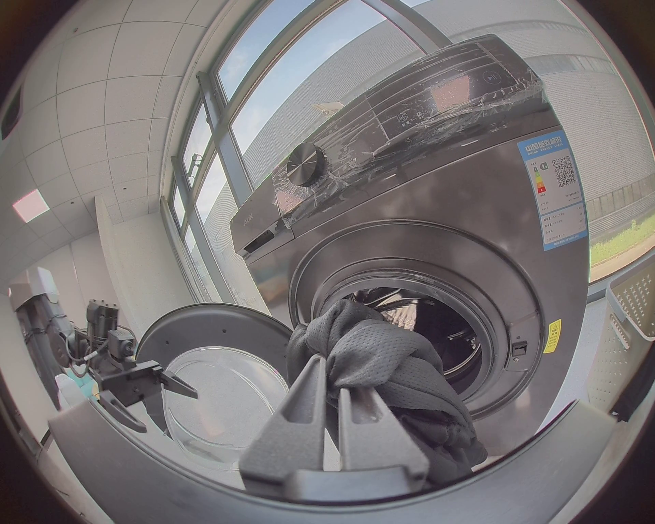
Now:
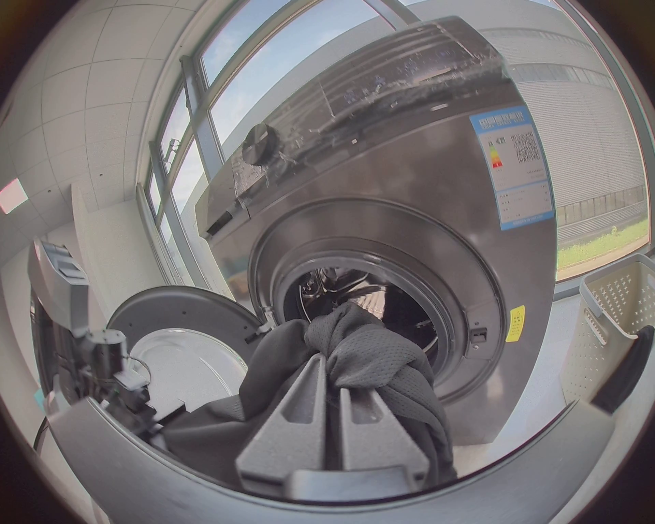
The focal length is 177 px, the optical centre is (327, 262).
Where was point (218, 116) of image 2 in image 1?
[238, 131]
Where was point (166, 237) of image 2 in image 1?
[190, 247]
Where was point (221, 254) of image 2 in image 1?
[259, 271]
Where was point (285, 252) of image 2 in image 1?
[330, 271]
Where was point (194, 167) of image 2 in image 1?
[216, 180]
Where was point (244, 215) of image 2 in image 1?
[288, 234]
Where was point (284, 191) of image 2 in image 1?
[333, 212]
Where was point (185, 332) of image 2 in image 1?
[225, 350]
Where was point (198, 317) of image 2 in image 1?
[238, 334]
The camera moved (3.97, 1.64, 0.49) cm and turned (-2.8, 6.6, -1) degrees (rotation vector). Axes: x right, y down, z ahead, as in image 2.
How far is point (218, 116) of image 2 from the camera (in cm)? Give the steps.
In image 1: (238, 131)
Lens distortion: too large to triangulate
Depth by eye ≈ 105.4 cm
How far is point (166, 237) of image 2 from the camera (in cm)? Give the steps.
In image 1: (190, 247)
Lens distortion: too large to triangulate
Depth by eye ≈ 246.4 cm
